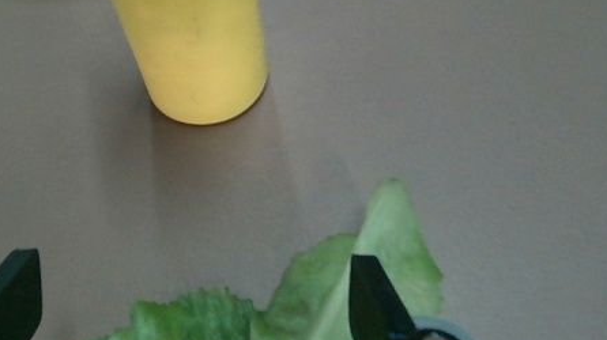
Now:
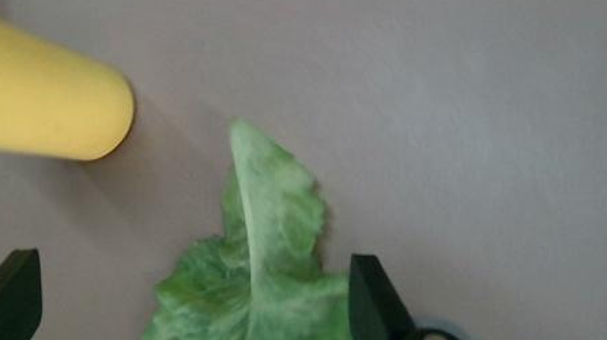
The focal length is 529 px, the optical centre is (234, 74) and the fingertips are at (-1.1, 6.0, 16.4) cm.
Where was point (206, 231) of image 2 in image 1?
[242, 287]
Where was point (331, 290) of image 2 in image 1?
out of view
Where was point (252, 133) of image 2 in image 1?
[403, 212]
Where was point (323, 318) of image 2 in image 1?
out of view
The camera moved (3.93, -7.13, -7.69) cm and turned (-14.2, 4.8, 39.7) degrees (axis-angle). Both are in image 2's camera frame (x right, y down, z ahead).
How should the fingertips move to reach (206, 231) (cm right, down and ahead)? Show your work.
In image 1: (242, 287)
Lens distortion: small
Without the rotation = (242, 287) rotated by (14.2, -4.8, -39.7) degrees = (285, 119)
Shift in y = 119 - 231 = -112 px
Pixels from centre = 119 - 74 = 45 px
Depth = (focal length * move down - pixels from centre * move ahead) / shift = (529 * (-7.13) - 45 * (-7.69)) / (-112) = (-3771.77 - (-346.05)) / (-112) = -3425.72 / (-112) = 30.6 cm
Right of the camera = (x - centre x) * depth / focal length = (206 - 234) * 30.6 / 529 = -1.6 cm
Down from the camera = (y - centre y) * depth / focal length = (231 - 74) * 30.6 / 529 = 9.1 cm
From the fingertips = (right, down, depth) - fingertips = (-1.6, 9.1, 30.6) - (-1.1, 6.0, 16.4) = (-0.5, 3.1, 14.2) cm
Would closing now pinch that exact spot? no
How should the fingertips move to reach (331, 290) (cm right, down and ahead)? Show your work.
In image 1: out of view, so can't triangulate
Depth by eye: about 26.4 cm
Right of the camera = (x - centre x) * depth / focal length = (331 - 234) * 26.4 / 529 = 4.8 cm
Down from the camera = (y - centre y) * depth / focal length = (290 - 74) * 26.4 / 529 = 10.8 cm
From the fingertips = (right, down, depth) - fingertips = (4.8, 10.8, 26.4) - (-1.1, 6.0, 16.4) = (5.9, 4.8, 10.0) cm
Would closing now pinch that exact spot? no
